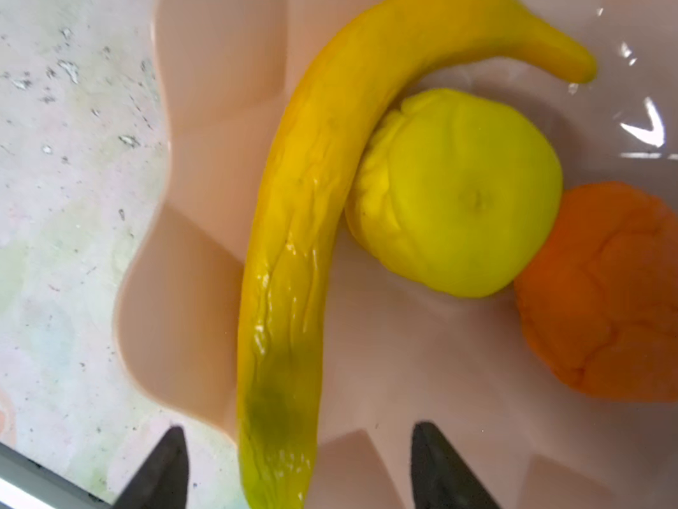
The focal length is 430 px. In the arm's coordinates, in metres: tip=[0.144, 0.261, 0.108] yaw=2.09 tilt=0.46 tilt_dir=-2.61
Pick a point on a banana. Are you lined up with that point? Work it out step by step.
Banana: pixel (308, 173)
Where the gripper would land: (291, 397)
Gap right in the image: about 0.004 m
Gap up in the image: about 0.056 m
Image right, in the arm's axes = (cos(yaw), sin(yaw)) = (cos(2.09), sin(2.09)) = (-0.496, 0.868)
Image up, in the arm's axes = (-sin(yaw), cos(yaw)) = (-0.868, -0.496)
Move = gap right * image right + gap up * image up = 0.004 * (-0.496, 0.868) + 0.056 * (-0.868, -0.496) = (-0.051, -0.024) m
Goal = tip + move = (0.144, 0.261) + (-0.051, -0.024) = (0.093, 0.237) m
Distance to move = sqrt((-0.051)^2 + (-0.024)^2) = 0.056 m
Lined up (within 0.02 m)? 0.056 >= 0.02, so no
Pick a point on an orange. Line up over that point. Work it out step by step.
Orange: pixel (621, 290)
Where the gripper would land: (291, 397)
Gap right in the image: about 0.097 m
Gap up in the image: about 0.025 m
Image right, in the arm's axes = (cos(yaw), sin(yaw)) = (cos(2.09), sin(2.09)) = (-0.496, 0.868)
Image up, in the arm's axes = (-sin(yaw), cos(yaw)) = (-0.868, -0.496)
Move = gap right * image right + gap up * image up = 0.097 * (-0.496, 0.868) + 0.025 * (-0.868, -0.496) = (-0.070, 0.072) m
Goal = tip + move = (0.144, 0.261) + (-0.070, 0.072) = (0.074, 0.333) m
Distance to move = sqrt((-0.070)^2 + 0.072^2) = 0.100 m
Lined up to begin with (within 0.02 m)? 0.100 >= 0.02, so no
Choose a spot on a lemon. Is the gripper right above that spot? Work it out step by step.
Lemon: pixel (462, 191)
Where the gripper would land: (291, 397)
Gap right in the image: about 0.049 m
Gap up in the image: about 0.051 m
Image right, in the arm's axes = (cos(yaw), sin(yaw)) = (cos(2.09), sin(2.09)) = (-0.496, 0.868)
Image up, in the arm's axes = (-sin(yaw), cos(yaw)) = (-0.868, -0.496)
Move = gap right * image right + gap up * image up = 0.049 * (-0.496, 0.868) + 0.051 * (-0.868, -0.496) = (-0.069, 0.017) m
Goal = tip + move = (0.144, 0.261) + (-0.069, 0.017) = (0.075, 0.278) m
Distance to move = sqrt((-0.069)^2 + 0.017^2) = 0.071 m
Lined up (within 0.02 m)? 0.071 >= 0.02, so no
